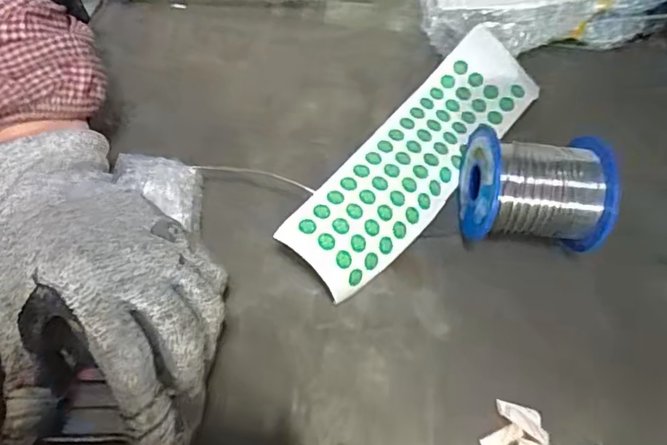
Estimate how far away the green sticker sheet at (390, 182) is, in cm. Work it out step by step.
Endpoints: (516, 59), (310, 268)
Actual span ≈ 18.1 cm
Span in the image = √((516 − 310)² + (268 − 59)²) = 293 px
Focal length ≈ 530 px
Distance = focal length × actual span / span in the image = 530 × 18.1 / 293 = 32.7 cm
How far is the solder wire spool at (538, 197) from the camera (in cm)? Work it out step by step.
Endpoints: (457, 190), (620, 190)
Actual span ≈ 9.1 cm
Span in the image = 620 − 457 = 163 px
Distance = focal length × actual span / span in the image = 530 × 9.1 / 163 = 29.6 cm
